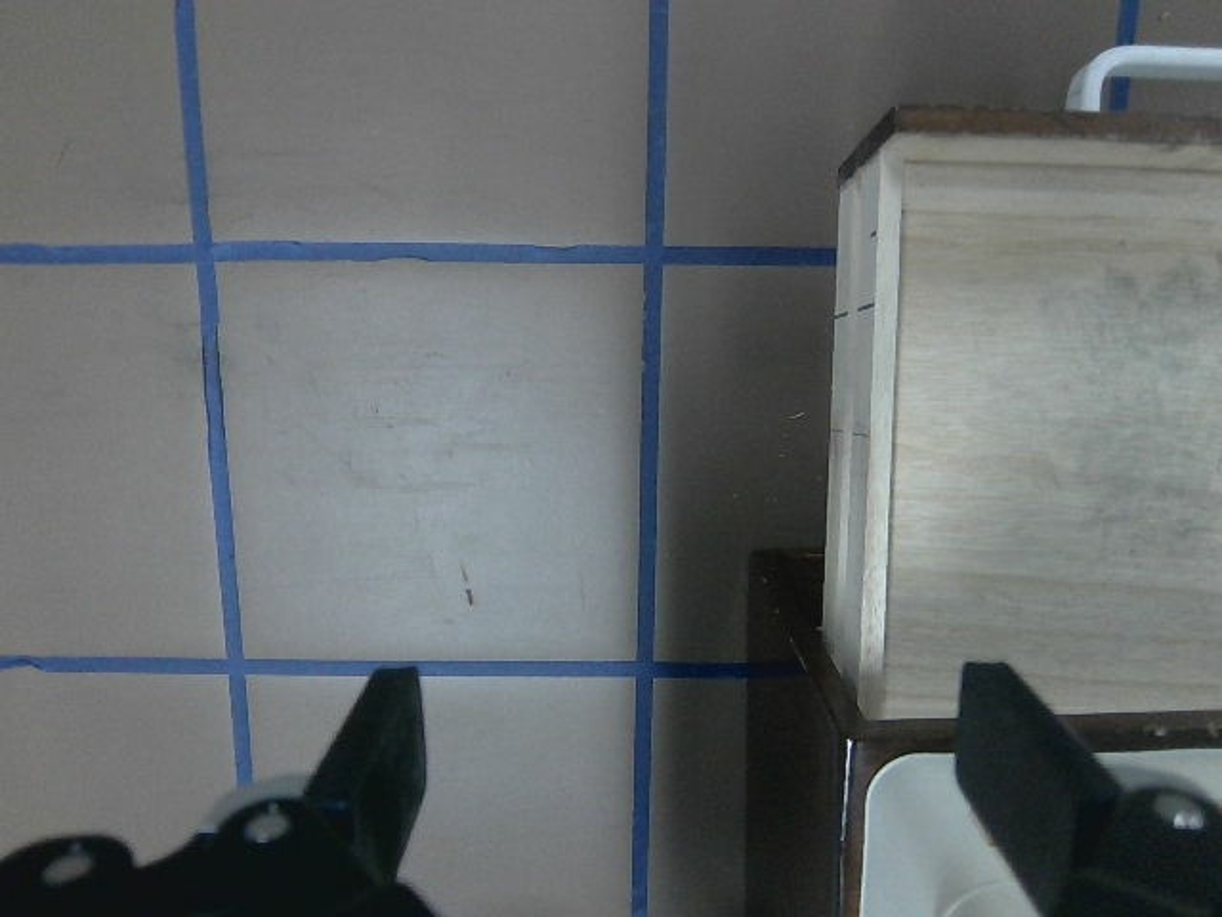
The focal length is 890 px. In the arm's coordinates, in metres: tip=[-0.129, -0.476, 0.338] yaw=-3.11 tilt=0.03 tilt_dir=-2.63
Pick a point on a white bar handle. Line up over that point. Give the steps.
White bar handle: at (1152, 62)
Where the gripper would land: (645, 407)
Error right in the image ~ 0.188 m
Error up in the image ~ 0.147 m
Image right, in the arm's axes = (cos(yaw), sin(yaw)) = (cos(-3.11), sin(-3.11)) = (-1.000, -0.032)
Image up, in the arm's axes = (-sin(yaw), cos(yaw)) = (0.032, -1.000)
Move = error right * image right + error up * image up = 0.188 * (-1.000, -0.032) + 0.147 * (0.032, -1.000) = (-0.183, -0.153) m
New position = tip + move = (-0.129, -0.476) + (-0.183, -0.153) = (-0.312, -0.629) m
Distance to move = sqrt((-0.183)**2 + (-0.153)**2) = 0.239 m
Lined up before moving (within 0.02 m)? 0.239 >= 0.02, so no
